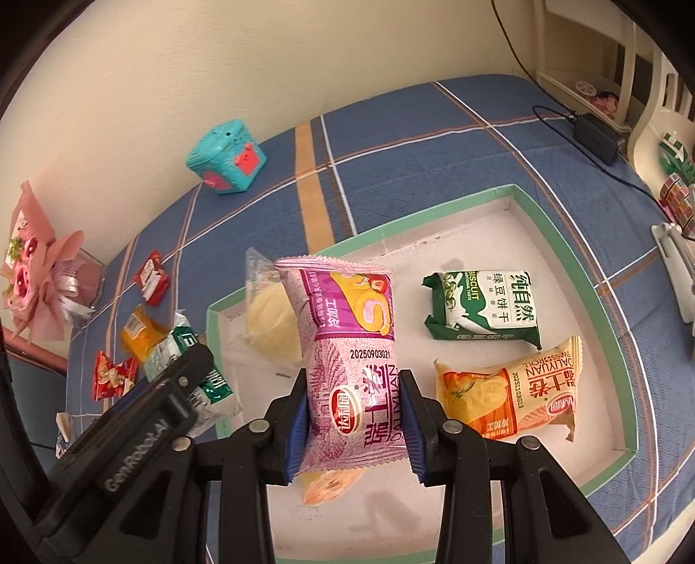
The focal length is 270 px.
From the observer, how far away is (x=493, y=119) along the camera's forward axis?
24.4cm

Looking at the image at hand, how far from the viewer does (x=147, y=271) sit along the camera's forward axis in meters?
0.302

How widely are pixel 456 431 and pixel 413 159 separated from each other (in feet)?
0.868

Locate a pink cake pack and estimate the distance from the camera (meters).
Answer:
(347, 347), 0.104 meters

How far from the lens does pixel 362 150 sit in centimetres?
27.4

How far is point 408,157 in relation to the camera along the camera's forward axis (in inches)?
9.87

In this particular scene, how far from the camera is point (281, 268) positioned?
4.74 inches

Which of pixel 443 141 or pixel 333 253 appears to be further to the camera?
pixel 443 141

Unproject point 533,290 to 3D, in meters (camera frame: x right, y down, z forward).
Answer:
(0.138, -0.012, 0.169)

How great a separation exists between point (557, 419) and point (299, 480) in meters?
0.183

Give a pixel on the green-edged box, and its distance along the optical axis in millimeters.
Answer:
(560,243), 150 millimeters

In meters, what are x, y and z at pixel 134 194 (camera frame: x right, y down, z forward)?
(-0.457, -0.235, 0.386)

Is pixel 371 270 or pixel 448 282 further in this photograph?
pixel 448 282

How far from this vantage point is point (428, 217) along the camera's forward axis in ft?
0.636

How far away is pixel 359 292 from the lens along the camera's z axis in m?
0.117

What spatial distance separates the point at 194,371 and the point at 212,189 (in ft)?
1.172

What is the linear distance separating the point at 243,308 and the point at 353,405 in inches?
6.98

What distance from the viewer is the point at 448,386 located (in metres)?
0.146

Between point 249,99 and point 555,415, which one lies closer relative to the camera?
point 555,415
